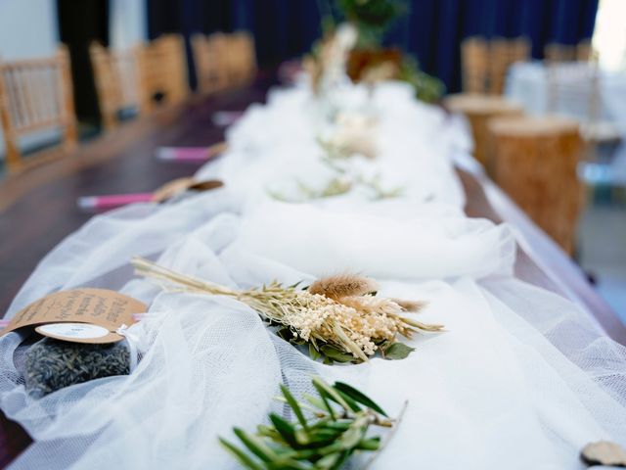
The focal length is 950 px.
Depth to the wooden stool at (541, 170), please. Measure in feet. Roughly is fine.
10 ft.
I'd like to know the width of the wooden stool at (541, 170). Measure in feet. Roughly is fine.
1 ft.
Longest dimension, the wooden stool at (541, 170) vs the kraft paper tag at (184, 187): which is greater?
The wooden stool.
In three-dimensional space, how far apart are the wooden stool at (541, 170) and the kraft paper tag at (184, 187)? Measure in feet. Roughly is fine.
6 ft.
